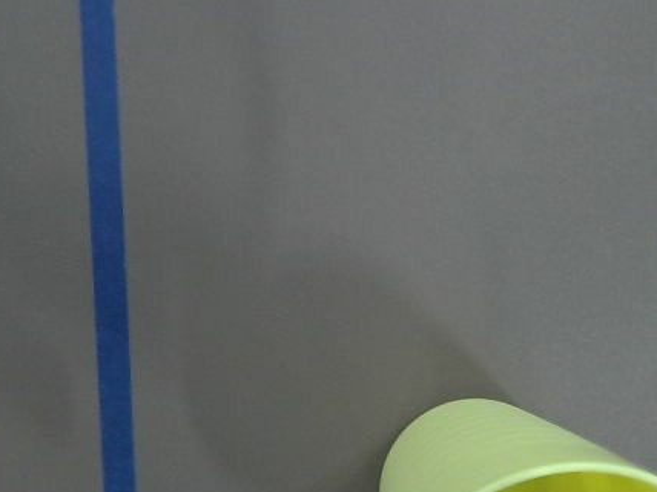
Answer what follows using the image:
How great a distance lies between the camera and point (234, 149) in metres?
0.210

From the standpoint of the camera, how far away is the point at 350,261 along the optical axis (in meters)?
0.214

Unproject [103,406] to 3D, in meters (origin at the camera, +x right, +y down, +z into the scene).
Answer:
(-0.068, 0.049, 0.213)

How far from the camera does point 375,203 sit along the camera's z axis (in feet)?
0.701

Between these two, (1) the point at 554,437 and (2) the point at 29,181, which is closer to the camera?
(1) the point at 554,437

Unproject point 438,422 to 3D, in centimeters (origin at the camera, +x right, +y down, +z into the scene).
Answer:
(3.1, 5.0, 20.2)

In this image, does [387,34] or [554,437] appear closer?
[554,437]

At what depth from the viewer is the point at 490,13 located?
0.695 feet

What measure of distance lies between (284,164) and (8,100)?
0.082 m

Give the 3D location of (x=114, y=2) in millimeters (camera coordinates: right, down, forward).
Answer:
(-62, -70, 205)

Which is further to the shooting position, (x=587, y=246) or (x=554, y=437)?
(x=587, y=246)

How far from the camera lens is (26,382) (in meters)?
0.211

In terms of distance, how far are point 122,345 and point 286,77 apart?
9.4 centimetres

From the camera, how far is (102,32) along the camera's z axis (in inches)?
8.10

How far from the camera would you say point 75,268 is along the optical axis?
210 millimetres

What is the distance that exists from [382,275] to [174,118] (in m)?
0.077

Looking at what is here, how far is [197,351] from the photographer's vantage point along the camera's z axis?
214 mm

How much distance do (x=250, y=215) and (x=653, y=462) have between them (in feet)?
0.480

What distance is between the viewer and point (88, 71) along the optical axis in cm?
20.6

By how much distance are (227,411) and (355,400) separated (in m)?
0.039

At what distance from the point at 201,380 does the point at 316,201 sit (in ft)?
0.212
